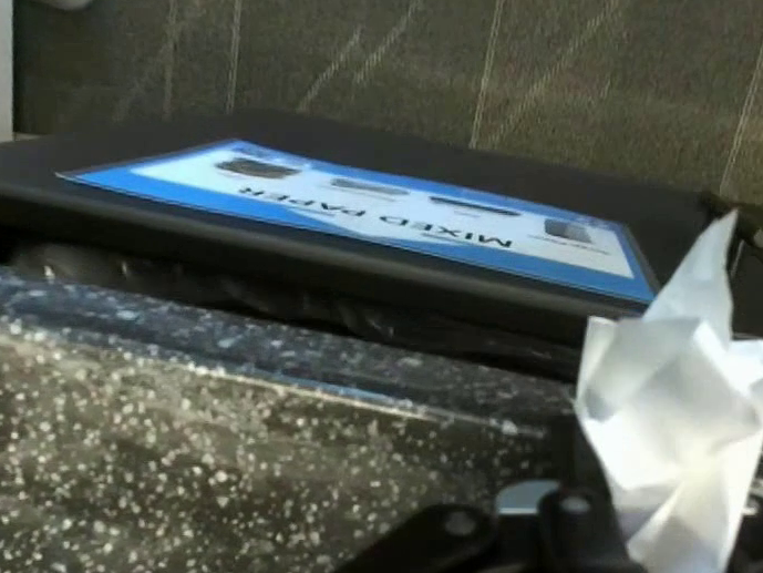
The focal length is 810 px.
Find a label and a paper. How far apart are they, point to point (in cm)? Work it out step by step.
Label: pixel (244, 180), depth ≈ 46.1 cm
Paper: pixel (687, 394), depth ≈ 13.8 cm
Offset across the image ≈ 19.5 cm
Depth offset = 46.1 - 13.8 = 32.3 cm
Distance = √(offset across the image² + depth offset²) = √(19.5² + 32.3²) = 37.7 cm
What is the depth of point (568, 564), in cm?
10.5
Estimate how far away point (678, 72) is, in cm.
95.1
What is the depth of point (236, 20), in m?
0.972
